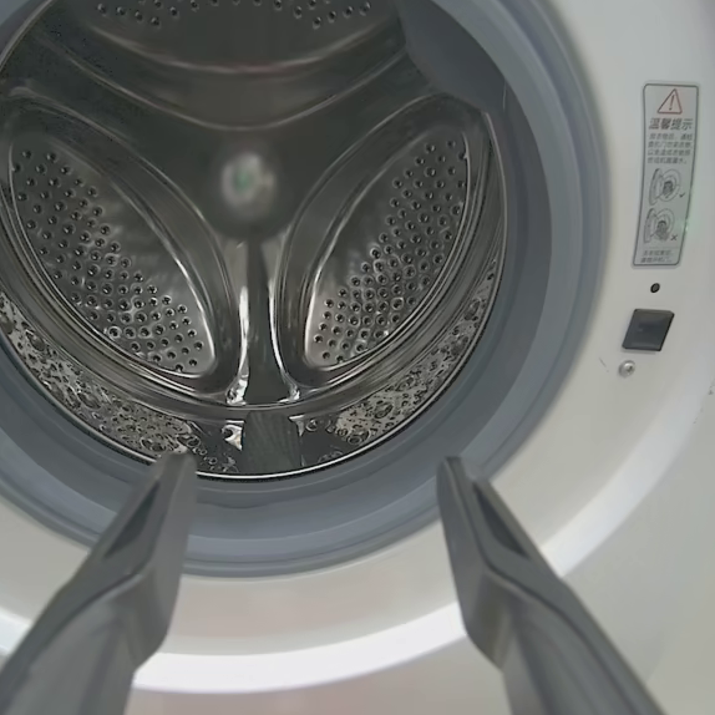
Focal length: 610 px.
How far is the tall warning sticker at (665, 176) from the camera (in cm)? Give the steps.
Actual size ≈ 8.0 cm
Edges: (660, 266), (672, 83)
Size in pixels = √((672 − 660)² + (266 − 83)²) = 183 px
Distance = focal length × actual size ÷ size in pixels = 610 × 8.0 ÷ 183 = 26.7 cm
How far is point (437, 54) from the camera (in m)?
0.28
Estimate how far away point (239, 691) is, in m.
0.39
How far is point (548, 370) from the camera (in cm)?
31.3
